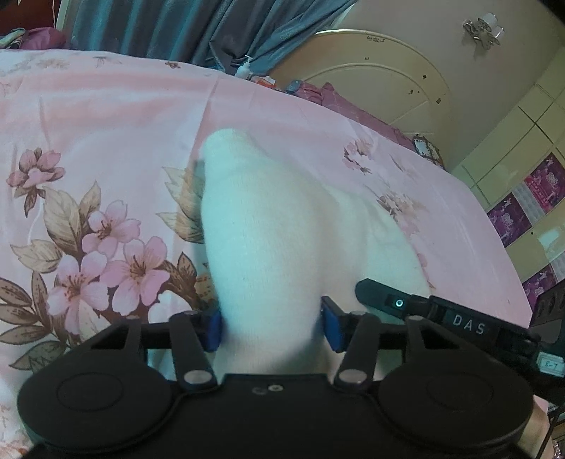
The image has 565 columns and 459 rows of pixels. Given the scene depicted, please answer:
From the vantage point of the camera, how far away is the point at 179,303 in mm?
143

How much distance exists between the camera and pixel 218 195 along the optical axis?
0.518ft

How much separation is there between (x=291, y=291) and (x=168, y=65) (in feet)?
1.138

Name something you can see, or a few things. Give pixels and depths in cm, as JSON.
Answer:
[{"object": "bed", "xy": [106, 117], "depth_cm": 18.7}]

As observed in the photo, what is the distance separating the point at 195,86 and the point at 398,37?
160.0 cm

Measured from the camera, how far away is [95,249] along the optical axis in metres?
0.130

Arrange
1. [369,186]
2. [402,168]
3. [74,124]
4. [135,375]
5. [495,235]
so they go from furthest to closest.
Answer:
[495,235] → [402,168] → [369,186] → [74,124] → [135,375]

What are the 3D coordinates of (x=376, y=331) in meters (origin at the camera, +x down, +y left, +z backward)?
(0.033, -0.036, -0.086)

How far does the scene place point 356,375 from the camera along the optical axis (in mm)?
60

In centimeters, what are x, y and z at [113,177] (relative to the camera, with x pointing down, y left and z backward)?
(-4.4, 11.9, -16.1)

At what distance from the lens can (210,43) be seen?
1.008 meters

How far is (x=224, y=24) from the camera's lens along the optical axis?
0.951 m

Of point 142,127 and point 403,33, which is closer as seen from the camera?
point 142,127

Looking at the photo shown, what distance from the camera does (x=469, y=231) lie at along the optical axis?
0.486m

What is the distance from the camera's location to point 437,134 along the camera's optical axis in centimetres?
184.9

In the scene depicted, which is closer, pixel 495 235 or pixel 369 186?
pixel 369 186

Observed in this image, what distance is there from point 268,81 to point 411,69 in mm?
999

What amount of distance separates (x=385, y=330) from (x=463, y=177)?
2.974 meters
